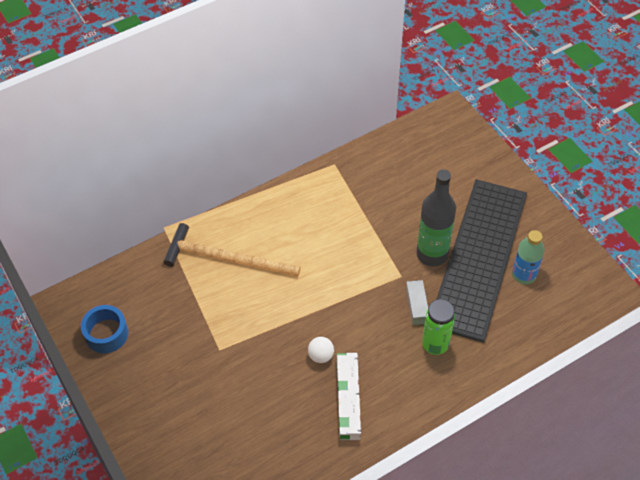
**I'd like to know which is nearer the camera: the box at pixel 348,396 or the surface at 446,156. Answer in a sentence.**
Looking at the box at pixel 348,396 and the surface at 446,156, the camera sits closer to the box at pixel 348,396.

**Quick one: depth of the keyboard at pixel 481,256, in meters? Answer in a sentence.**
The distance from the camera to the keyboard at pixel 481,256 is 2.38 metres.

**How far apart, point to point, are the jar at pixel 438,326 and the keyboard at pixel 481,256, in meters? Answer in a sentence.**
From the jar at pixel 438,326 to the keyboard at pixel 481,256 it is 0.30 metres.

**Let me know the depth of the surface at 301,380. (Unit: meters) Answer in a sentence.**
Seen from the camera, the surface at 301,380 lies at a depth of 2.22 metres.

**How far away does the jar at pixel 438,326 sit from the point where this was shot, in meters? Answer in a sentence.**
The estimated depth of the jar at pixel 438,326 from the camera is 2.15 metres.

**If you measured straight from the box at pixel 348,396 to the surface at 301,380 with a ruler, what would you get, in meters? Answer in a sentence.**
Going straight from the box at pixel 348,396 to the surface at 301,380 covers 0.12 metres.

